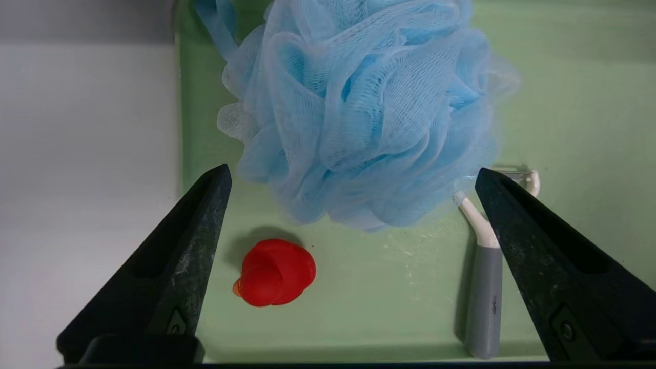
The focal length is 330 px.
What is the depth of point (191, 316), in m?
0.085
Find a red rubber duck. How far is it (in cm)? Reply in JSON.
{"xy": [279, 268], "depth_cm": 21.4}
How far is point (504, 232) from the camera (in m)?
0.103
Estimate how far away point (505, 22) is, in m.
0.233
